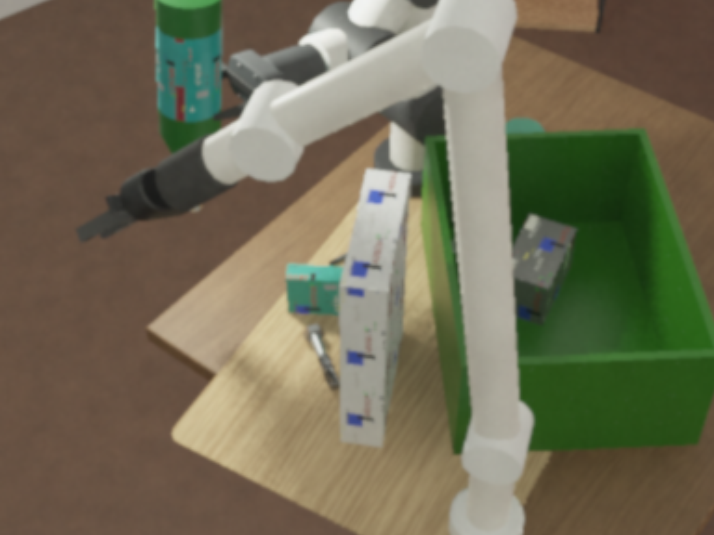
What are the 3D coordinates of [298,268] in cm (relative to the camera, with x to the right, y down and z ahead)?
(-7.8, 0.1, 166.9)

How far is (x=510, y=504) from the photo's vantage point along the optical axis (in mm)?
1424

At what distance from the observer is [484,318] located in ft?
3.889

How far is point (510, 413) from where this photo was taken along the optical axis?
1.289 meters

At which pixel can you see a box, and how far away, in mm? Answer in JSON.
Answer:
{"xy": [313, 288], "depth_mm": 1667}

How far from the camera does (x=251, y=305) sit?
171.7 centimetres

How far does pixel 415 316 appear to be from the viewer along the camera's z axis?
1.704m

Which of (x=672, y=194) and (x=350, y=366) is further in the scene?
(x=672, y=194)

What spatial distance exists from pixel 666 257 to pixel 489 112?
0.672 m

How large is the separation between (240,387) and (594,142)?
582 millimetres

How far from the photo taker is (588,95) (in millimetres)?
2035

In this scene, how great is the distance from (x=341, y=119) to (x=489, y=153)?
5.15 inches

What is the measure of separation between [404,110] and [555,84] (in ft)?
1.313

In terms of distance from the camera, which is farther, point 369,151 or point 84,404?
point 84,404

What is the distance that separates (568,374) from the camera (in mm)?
1448

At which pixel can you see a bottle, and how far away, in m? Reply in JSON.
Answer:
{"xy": [188, 60], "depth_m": 1.418}

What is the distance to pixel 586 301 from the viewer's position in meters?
1.720

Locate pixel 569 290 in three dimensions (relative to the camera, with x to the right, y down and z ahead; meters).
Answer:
(0.292, 0.031, 1.734)
